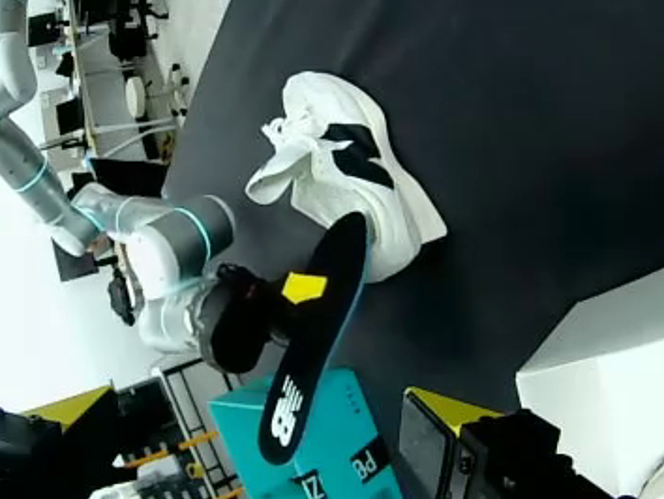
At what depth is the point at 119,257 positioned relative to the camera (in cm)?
273.8

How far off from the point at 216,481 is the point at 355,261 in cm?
346.7

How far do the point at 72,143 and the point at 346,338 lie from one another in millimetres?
3409

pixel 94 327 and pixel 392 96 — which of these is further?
pixel 94 327

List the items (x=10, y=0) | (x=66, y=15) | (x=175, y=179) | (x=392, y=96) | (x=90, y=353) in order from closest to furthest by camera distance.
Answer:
(x=392, y=96), (x=10, y=0), (x=175, y=179), (x=90, y=353), (x=66, y=15)

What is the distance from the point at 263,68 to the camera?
60.6 centimetres

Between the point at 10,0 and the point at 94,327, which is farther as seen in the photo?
the point at 94,327

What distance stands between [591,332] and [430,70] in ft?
0.969

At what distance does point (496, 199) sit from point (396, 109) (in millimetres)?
154

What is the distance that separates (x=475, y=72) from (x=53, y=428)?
1.328ft

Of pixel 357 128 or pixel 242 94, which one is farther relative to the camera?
pixel 242 94

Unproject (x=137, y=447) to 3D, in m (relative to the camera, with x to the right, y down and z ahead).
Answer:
(-1.280, 1.389, 2.247)

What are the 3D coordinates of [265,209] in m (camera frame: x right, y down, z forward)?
(-0.122, -0.075, 0.724)

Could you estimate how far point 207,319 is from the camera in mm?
434

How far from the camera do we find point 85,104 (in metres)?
2.826

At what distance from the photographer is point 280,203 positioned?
67.9 centimetres

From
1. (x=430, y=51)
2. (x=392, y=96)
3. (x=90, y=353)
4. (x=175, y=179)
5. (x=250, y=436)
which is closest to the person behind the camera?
(x=430, y=51)

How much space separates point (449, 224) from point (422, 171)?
0.065 metres

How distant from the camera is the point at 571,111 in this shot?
11.12 inches

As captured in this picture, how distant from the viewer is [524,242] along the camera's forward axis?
1.164 ft

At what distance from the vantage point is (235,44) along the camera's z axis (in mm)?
650

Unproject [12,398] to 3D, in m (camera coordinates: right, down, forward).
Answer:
(-2.527, 1.257, 2.268)

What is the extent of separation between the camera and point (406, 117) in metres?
0.427
